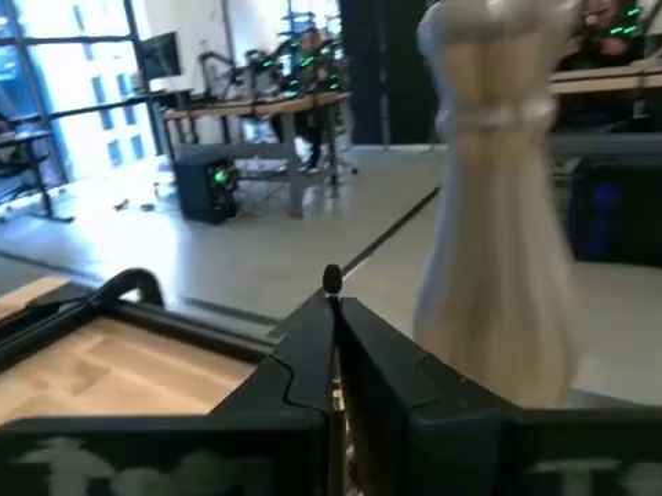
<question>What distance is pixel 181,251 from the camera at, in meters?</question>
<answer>2.91 metres.</answer>
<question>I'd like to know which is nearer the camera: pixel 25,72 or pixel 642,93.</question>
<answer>Pixel 642,93.</answer>
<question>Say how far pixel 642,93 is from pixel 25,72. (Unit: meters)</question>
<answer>4.76 metres.</answer>
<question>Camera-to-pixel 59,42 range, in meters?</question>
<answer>4.15 metres.</answer>
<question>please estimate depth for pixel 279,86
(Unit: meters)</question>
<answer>3.36 metres.</answer>
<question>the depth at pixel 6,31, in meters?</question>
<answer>3.78 metres.</answer>
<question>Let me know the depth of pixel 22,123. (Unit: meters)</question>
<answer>3.96 metres.</answer>
